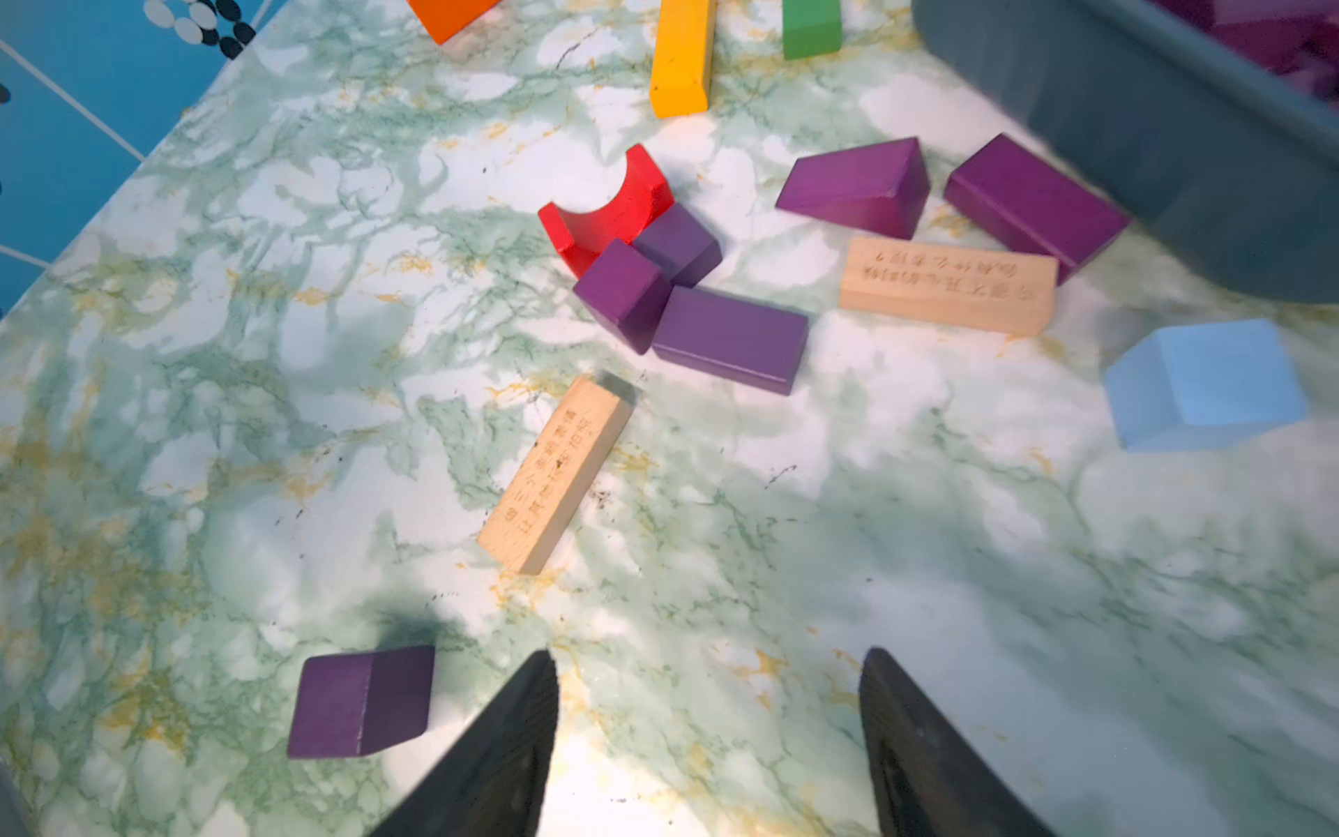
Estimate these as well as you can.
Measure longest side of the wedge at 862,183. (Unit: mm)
About 62 millimetres.

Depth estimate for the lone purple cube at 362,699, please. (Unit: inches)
Roughly 6.5 inches from the viewpoint.

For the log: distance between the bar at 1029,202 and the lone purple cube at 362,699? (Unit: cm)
Roughly 30.5 centimetres in a straight line.

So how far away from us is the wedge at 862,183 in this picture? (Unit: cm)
The wedge at 862,183 sits about 20.0 centimetres away.

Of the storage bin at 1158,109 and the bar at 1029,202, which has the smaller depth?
Pretty sure it's the storage bin.

